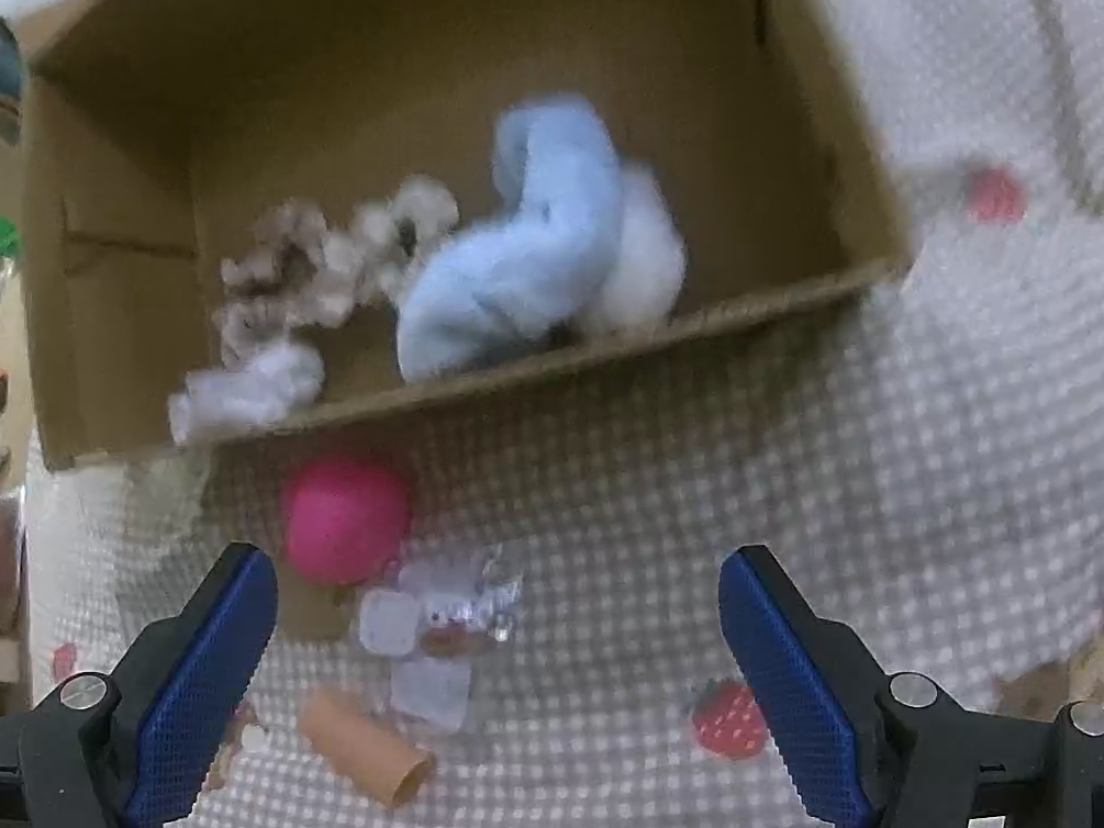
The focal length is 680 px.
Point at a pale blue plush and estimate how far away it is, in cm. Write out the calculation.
Position in the image: (510, 277)
Edges: (471, 227), (595, 292)
Apparent span = sqrt((595 - 471)^2 + (292 - 227)^2) = 140 px
True span: about 3.9 cm
Distance = focal length * true span / apparent span = 680 * 3.9 / 140 = 18.9 cm
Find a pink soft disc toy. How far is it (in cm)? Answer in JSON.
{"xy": [345, 510], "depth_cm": 19.9}
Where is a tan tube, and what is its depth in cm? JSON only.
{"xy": [364, 752], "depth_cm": 19.8}
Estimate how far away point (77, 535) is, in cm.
32.3
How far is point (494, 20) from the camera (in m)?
0.25
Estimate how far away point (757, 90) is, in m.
0.21
